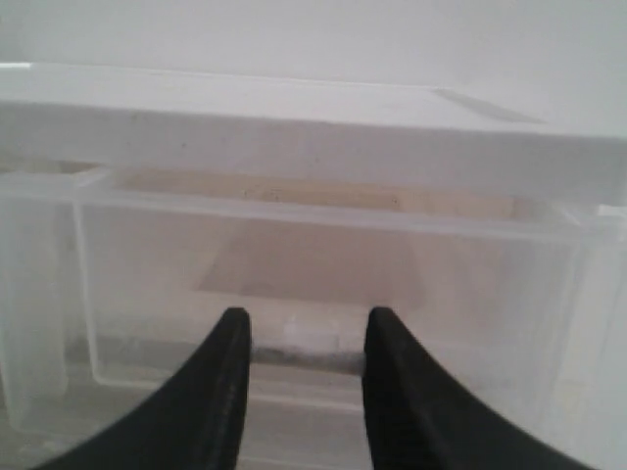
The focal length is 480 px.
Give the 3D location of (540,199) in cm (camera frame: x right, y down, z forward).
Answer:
(6.4, -0.4, 13.6)

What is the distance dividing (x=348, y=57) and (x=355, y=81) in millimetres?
19

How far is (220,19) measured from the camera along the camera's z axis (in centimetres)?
36.9

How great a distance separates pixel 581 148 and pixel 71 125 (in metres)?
0.144

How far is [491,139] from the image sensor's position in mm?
132

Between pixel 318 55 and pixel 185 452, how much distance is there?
1.125ft

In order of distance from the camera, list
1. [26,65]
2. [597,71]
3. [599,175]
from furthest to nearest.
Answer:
1. [26,65]
2. [597,71]
3. [599,175]

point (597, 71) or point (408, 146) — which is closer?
point (408, 146)

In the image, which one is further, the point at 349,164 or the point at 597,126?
the point at 597,126

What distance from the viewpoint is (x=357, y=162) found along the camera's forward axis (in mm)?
138

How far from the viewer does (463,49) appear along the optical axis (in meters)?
0.353

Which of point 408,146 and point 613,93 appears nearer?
point 408,146

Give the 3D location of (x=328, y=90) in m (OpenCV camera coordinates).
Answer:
(0.011, -0.082, 0.318)

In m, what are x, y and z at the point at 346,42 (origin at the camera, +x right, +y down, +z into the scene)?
(0.026, -0.129, 0.363)

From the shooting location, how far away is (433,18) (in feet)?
1.145

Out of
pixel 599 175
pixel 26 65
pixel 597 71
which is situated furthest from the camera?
pixel 26 65

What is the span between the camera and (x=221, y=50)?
377mm

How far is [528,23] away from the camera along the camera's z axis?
1.123 ft

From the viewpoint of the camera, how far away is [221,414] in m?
0.076

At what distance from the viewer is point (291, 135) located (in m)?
0.138

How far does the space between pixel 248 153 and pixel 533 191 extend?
0.081m

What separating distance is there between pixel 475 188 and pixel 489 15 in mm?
259

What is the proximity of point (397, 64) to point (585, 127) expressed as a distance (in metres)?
0.146
